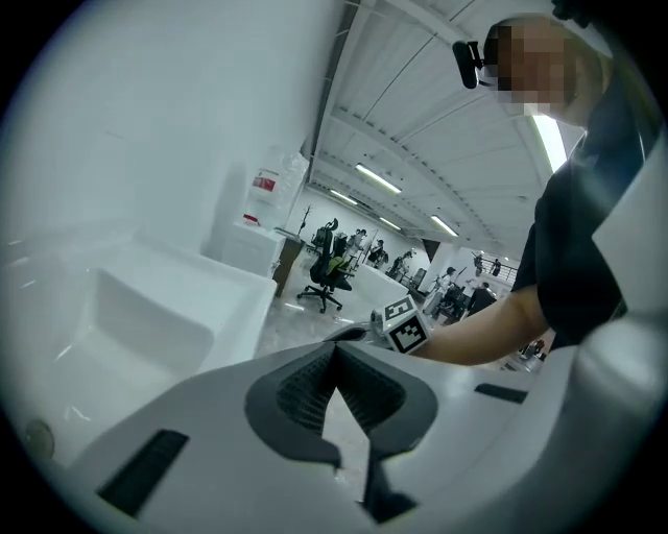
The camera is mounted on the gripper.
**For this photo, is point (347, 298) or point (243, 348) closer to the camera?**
Point (243, 348)

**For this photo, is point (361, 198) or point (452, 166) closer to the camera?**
Point (452, 166)

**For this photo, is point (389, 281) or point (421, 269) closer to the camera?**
Point (389, 281)

